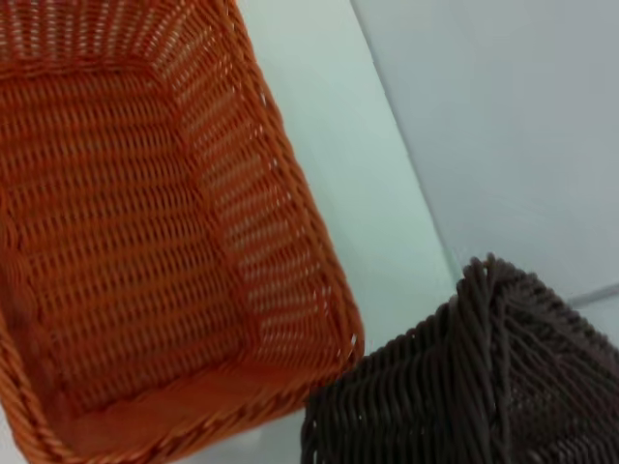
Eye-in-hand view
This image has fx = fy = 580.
Let me know how far beyond point (183,419) point (69,123) sits along the viewing direction. Answer in centimetres. Tell me briefly.

Point (69,123) is 8.7 cm farther back.

Between point (73,90) and point (183,419), how far is it? Answer in centimetres. Tell me briefly.

About 23.7 cm apart.

how far is it point (149,424) to point (69,123)
Answer in centimetres. Tell me briefly.

About 20.6 cm.

Which one's nearer, point (69,108) or point (149,424)? Tell me briefly.

That would be point (149,424).

